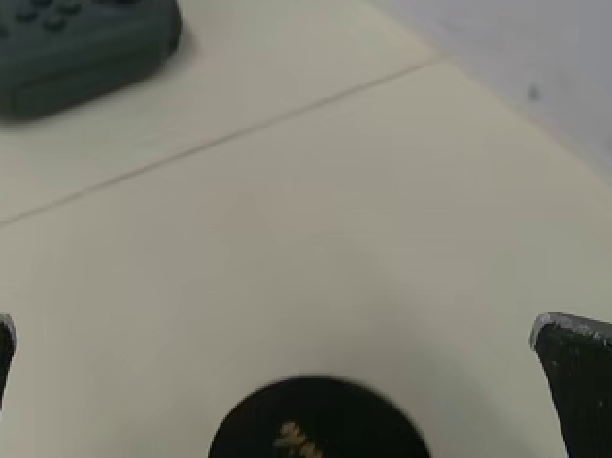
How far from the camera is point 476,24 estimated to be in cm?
30.0

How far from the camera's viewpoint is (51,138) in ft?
0.92

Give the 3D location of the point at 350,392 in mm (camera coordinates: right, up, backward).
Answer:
(10, -39, -181)

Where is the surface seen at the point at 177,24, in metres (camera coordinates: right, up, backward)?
(-0.052, 0.082, -0.310)

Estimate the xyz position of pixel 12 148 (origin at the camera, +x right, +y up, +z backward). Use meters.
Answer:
(-0.110, 0.030, -0.277)

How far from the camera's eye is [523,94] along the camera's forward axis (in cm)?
29.4

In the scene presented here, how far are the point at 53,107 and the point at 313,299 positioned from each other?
5.34 inches

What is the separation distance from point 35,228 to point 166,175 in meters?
0.05

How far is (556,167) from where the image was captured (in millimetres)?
278

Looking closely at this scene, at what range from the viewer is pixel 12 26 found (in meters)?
0.28

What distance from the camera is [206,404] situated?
0.649 ft

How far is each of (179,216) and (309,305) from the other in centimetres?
5.8

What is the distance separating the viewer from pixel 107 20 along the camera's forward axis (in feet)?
0.96

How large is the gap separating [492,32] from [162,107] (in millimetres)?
125

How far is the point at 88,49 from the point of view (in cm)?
28.9

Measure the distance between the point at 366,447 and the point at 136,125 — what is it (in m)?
0.16

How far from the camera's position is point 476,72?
310 mm
